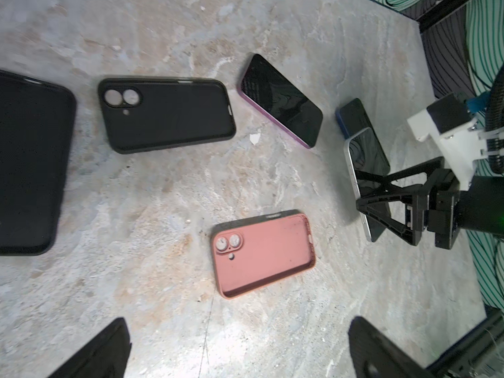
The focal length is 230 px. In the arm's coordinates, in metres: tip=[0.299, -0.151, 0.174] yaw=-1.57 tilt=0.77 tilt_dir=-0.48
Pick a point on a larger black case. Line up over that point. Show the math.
Larger black case: pixel (2, 161)
Spot straight below the gripper: (170, 279)
Offset right in the picture ≈ -0.148 m
Offset up in the picture ≈ 0.101 m
Picture right, in the arm's axes = (cos(yaw), sin(yaw)) = (cos(-1.57), sin(-1.57)) = (0.001, -1.000)
Picture up, in the arm's axes = (-sin(yaw), cos(yaw)) = (1.000, 0.001)
Move = offset right * picture right + offset up * picture up = -0.148 * (0.001, -1.000) + 0.101 * (1.000, 0.001) = (0.101, 0.148) m
Goal = tip + move = (0.299, -0.151) + (0.101, 0.148) = (0.400, -0.003) m
Length of the move = sqrt(0.101^2 + 0.148^2) = 0.179 m
Lined up before the move (within 0.02 m)? 0.179 >= 0.02, so no
